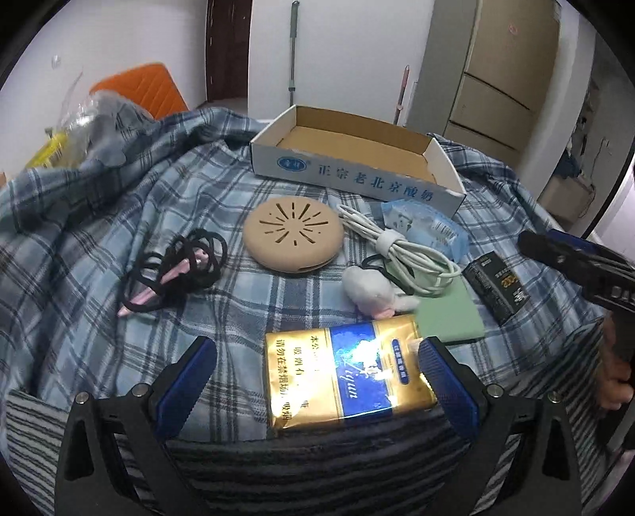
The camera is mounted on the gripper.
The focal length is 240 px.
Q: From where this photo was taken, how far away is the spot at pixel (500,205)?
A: 30.9cm.
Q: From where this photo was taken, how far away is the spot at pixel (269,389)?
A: 10.7cm.
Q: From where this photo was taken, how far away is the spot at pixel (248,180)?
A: 25.4cm.
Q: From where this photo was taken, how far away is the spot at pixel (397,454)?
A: 10.0cm.
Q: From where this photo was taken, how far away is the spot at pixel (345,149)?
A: 33.0cm.
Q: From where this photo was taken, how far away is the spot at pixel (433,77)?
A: 84.9cm.
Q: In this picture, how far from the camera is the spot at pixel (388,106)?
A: 117.2cm.
